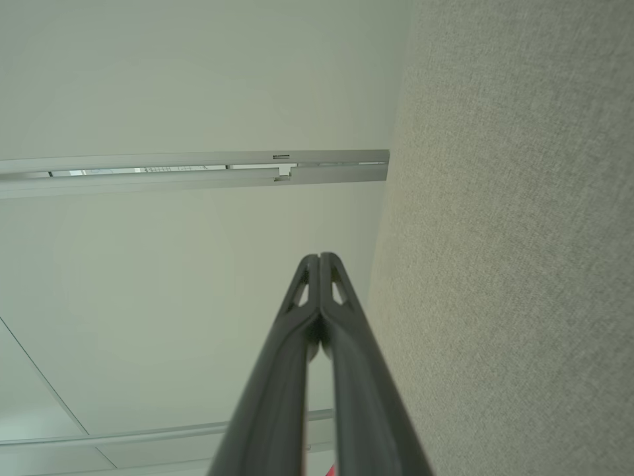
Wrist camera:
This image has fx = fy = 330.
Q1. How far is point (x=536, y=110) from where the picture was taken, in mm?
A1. Point (x=536, y=110) sits about 179 mm away.

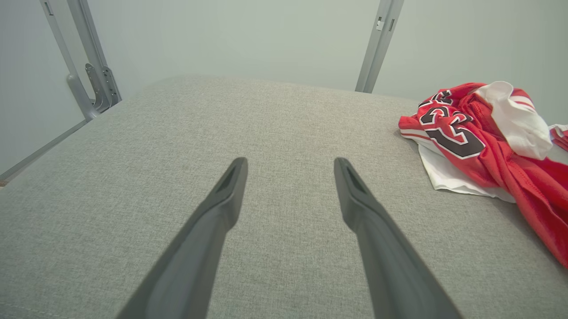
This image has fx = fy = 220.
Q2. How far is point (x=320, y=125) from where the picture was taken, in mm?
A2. Point (x=320, y=125) sits about 326 mm away.

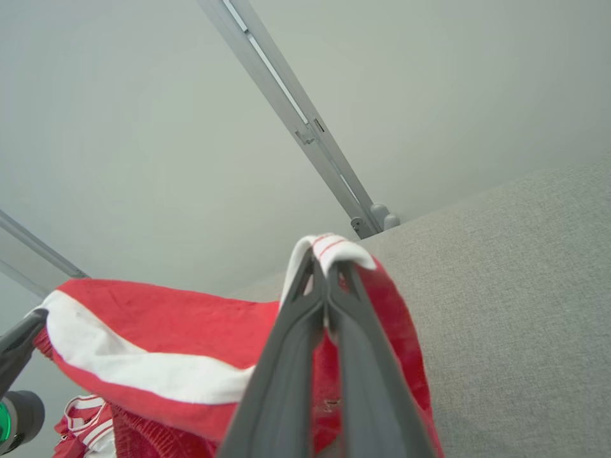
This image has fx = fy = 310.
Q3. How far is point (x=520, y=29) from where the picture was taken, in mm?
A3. Point (x=520, y=29) sits about 460 mm away.

